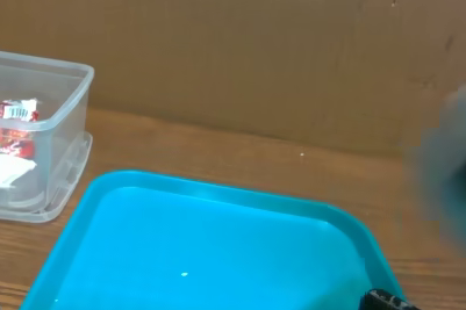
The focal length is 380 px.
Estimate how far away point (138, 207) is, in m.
0.399
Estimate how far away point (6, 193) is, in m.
0.357
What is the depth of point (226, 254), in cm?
35.7
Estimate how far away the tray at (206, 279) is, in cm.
33.4
